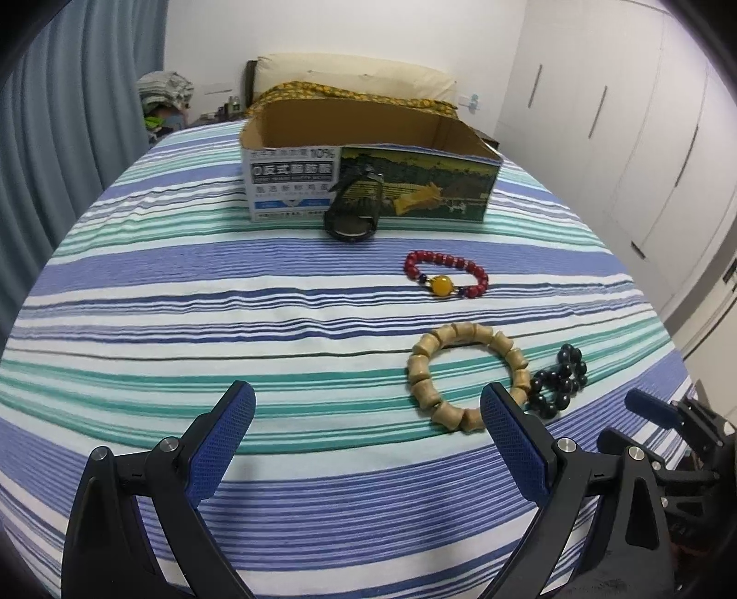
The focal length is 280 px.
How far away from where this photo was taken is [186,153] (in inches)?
15.76

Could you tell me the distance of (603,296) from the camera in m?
0.277

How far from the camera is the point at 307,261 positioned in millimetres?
236

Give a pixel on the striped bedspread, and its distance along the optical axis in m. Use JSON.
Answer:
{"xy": [184, 300], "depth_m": 0.190}

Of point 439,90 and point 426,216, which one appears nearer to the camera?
point 426,216

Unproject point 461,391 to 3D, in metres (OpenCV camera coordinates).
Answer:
(0.063, 0.057, 0.175)

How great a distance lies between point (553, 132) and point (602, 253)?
2.174 metres

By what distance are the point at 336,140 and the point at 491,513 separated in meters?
0.480

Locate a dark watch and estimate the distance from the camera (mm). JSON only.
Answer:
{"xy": [353, 205], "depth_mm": 275}

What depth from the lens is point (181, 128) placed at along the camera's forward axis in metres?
1.557

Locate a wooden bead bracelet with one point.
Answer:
(468, 376)

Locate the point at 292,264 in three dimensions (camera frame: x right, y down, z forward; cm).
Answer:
(-6.2, -3.4, 23.1)

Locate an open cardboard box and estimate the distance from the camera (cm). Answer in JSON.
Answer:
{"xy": [295, 180], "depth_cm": 24.3}

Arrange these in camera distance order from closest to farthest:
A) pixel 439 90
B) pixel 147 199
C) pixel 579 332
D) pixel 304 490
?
pixel 304 490
pixel 579 332
pixel 147 199
pixel 439 90

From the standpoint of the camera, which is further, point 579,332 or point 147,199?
point 147,199

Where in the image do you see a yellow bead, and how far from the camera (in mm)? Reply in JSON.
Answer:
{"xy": [442, 286], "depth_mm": 224}

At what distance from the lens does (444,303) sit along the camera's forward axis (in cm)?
22.4

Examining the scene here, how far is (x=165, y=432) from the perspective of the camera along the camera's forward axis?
0.124 m

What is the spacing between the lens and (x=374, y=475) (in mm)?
133

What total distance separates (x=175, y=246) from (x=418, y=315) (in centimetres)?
23.6

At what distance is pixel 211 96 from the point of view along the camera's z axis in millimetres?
1633

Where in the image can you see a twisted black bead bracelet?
[558,383]

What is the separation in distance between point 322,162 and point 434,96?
93.98 inches
